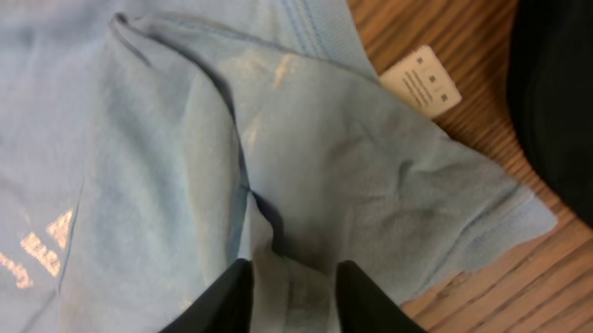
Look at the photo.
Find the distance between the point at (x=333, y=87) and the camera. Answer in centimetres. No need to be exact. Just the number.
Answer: 11
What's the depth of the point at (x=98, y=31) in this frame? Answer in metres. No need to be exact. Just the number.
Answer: 0.12
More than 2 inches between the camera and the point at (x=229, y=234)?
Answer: yep
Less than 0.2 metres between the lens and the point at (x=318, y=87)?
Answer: yep
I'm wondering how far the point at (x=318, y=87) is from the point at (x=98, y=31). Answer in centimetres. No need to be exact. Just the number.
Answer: 10
